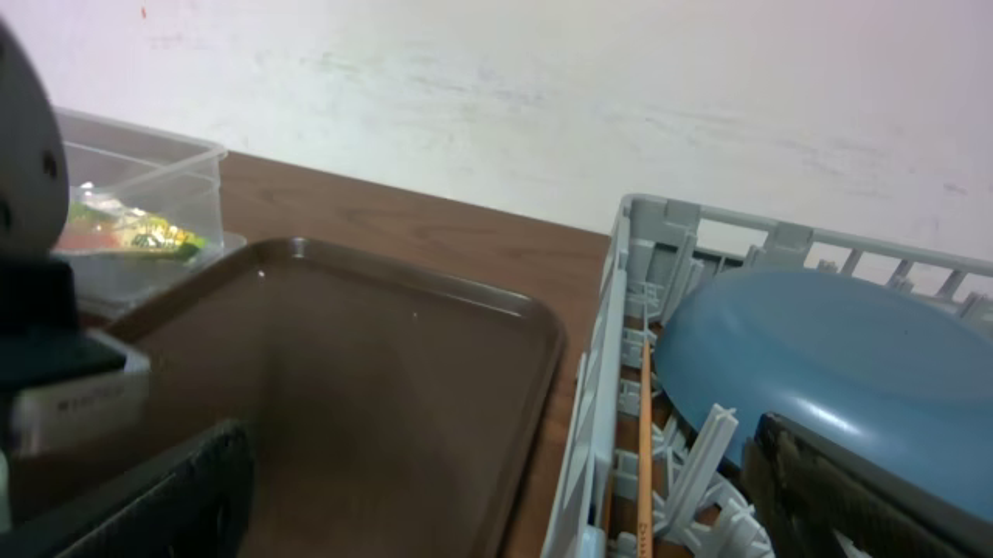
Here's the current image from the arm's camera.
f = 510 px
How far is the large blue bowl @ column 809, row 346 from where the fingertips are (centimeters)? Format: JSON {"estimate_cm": 23.4}
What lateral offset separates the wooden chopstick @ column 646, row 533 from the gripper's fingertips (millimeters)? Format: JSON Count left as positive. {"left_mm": -74}
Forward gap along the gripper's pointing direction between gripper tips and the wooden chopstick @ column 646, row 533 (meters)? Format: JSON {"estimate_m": 0.096}
